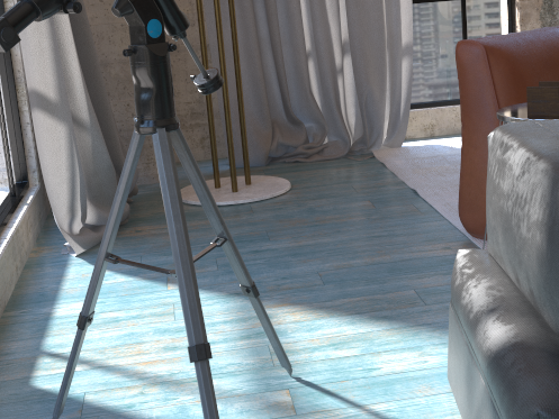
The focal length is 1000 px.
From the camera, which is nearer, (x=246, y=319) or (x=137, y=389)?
(x=137, y=389)

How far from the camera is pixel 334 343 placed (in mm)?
2900

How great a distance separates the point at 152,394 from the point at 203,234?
159cm

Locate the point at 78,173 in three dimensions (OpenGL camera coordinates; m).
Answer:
(-0.81, 0.15, -4.07)

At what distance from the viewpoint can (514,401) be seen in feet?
5.58

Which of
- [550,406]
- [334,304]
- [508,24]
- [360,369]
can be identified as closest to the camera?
[550,406]

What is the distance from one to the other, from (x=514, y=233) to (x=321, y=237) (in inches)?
80.4

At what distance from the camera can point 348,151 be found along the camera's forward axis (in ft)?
18.1

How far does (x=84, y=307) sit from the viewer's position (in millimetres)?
2415

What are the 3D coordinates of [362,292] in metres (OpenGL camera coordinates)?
(0.28, -0.28, -3.31)

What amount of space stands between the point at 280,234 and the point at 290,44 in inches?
67.8

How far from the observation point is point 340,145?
5.56m

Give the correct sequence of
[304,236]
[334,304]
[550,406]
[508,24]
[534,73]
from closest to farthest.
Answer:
[550,406] < [334,304] < [534,73] < [304,236] < [508,24]

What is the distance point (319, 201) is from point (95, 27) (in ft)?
4.95

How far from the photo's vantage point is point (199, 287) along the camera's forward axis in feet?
11.6

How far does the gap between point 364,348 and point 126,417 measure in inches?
27.4

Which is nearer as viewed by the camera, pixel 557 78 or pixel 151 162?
pixel 557 78

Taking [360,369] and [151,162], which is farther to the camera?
[151,162]

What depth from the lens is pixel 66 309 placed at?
342cm

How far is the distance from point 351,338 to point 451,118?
3.27m

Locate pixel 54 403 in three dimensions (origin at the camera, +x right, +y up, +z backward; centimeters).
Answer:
(-59, -51, -268)

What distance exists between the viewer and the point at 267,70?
559 cm

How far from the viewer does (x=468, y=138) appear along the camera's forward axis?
12.1 feet
